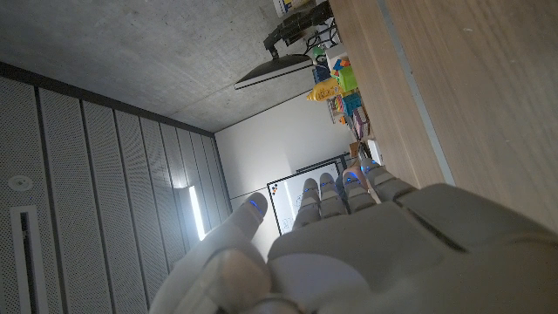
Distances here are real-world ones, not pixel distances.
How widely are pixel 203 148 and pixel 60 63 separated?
1312 millimetres

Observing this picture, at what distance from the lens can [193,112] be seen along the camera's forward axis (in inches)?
76.88

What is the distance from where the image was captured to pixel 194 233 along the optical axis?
1.733 m

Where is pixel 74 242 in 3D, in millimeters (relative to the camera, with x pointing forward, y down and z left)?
(1025, 371, 1089)

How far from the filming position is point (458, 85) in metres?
0.172

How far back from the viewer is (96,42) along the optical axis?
101.9cm

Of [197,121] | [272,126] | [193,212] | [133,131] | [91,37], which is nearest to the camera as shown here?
[91,37]

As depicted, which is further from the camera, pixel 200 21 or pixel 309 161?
pixel 309 161

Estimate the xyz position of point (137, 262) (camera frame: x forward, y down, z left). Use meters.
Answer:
(1.286, 0.588, 0.949)

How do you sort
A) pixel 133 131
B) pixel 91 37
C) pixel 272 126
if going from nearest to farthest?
pixel 91 37 < pixel 133 131 < pixel 272 126

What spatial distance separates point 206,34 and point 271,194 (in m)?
1.424

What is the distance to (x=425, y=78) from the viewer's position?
0.704ft

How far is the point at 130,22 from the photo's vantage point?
3.209ft

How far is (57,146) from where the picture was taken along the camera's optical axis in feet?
3.521

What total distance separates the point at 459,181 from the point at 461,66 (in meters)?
0.113

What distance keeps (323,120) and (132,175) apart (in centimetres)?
183.5

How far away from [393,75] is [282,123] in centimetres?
208.1

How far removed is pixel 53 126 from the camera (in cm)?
108.3

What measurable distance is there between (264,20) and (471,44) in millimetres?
1346

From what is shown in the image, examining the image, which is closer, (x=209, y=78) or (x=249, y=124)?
(x=209, y=78)

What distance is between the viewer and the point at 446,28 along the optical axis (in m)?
0.165

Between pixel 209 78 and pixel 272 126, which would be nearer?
pixel 209 78

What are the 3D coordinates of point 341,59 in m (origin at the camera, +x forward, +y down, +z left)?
(0.689, -0.350, -0.219)
